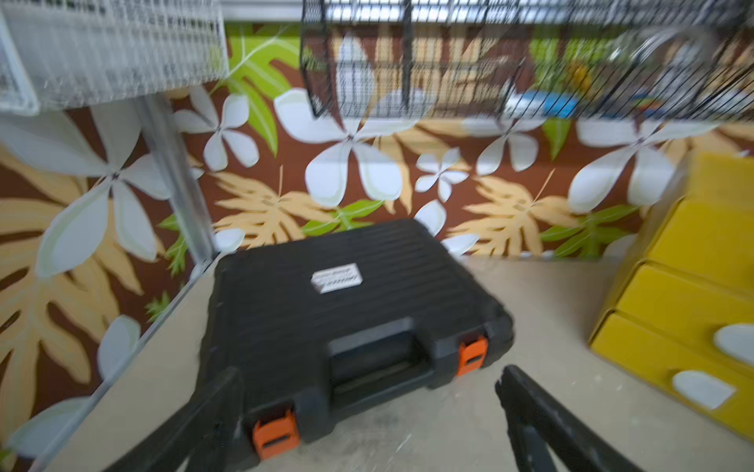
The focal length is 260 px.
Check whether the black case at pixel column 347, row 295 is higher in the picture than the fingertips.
Yes.
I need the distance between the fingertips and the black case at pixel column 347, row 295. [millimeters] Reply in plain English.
Straight-line range from the fingertips to the black case at pixel column 347, row 295: 260 millimeters.
